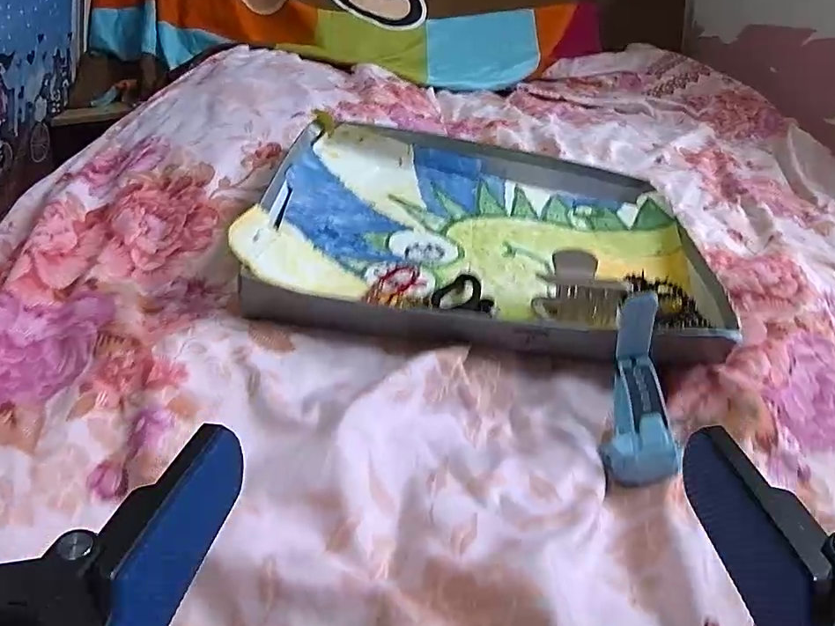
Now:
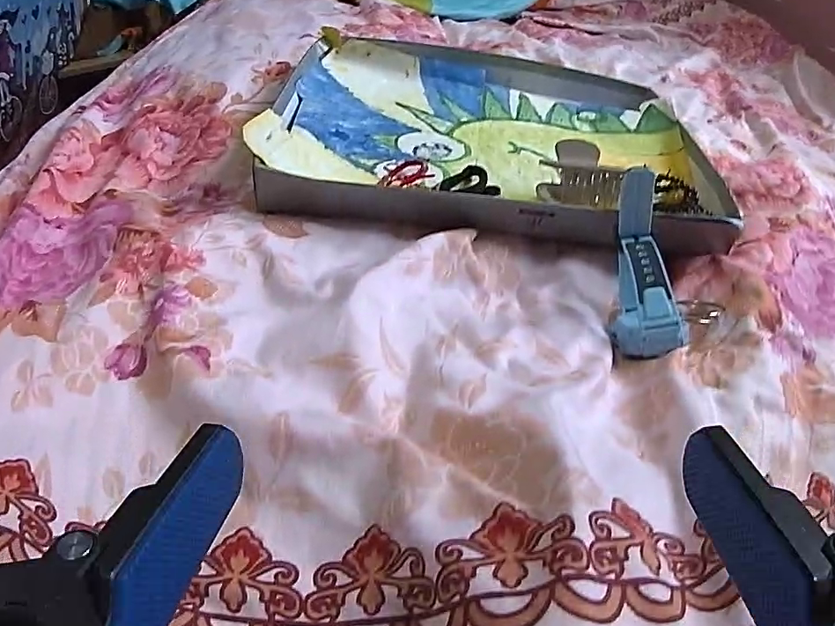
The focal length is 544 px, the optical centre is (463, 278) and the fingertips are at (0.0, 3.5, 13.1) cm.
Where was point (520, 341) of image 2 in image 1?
[512, 474]
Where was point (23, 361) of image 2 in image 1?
[2, 475]
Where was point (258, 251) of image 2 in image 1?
[243, 365]
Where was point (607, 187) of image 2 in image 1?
[605, 302]
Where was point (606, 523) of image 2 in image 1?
out of view
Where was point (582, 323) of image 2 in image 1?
[575, 448]
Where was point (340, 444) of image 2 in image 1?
[328, 595]
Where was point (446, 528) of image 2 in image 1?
out of view
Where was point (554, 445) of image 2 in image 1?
[546, 610]
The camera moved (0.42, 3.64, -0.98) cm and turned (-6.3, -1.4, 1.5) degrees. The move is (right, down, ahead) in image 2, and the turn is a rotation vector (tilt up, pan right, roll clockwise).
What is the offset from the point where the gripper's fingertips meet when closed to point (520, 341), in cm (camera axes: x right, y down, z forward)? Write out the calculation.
Same point in image 1: (512, 474)
Lens distortion: too large to triangulate
Estimated depth ≈ 28.3 cm
Right of the camera = (x − centre x) × depth / focal length = (520 − 463) × 28.3 / 544 = 3.0 cm
Down from the camera = (y − centre y) × depth / focal length = (341 − 278) × 28.3 / 544 = 3.3 cm
From the fingertips = (right, down, depth) − fingertips = (3.0, 3.3, 28.3) − (0.0, 3.5, 13.1) = (3.0, -0.2, 15.2) cm
Is that point where the fingertips would close? no
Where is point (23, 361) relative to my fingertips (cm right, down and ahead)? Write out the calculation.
Same point in image 1: (2, 475)
Lens distortion: too large to triangulate
Estimated depth ≈ 19.1 cm
Right of the camera ≈ -20.7 cm
Down from the camera ≈ 3.9 cm
From the fingertips = (right, down, depth) − fingertips = (-20.7, 3.9, 19.1) − (0.0, 3.5, 13.1) = (-20.7, 0.4, 6.0) cm
Is that point where the fingertips would close? no
